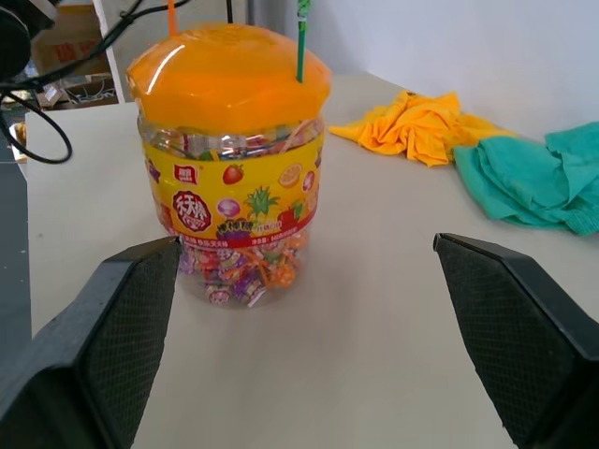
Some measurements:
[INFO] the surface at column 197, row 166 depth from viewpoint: 9.5 in.
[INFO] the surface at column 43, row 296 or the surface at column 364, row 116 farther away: The surface at column 364, row 116.
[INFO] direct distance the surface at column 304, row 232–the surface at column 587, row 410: 10.3 in.
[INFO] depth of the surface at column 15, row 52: 11.9 in.
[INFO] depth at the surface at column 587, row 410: 2.2 in.
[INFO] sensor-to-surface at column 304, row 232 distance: 12.4 in.
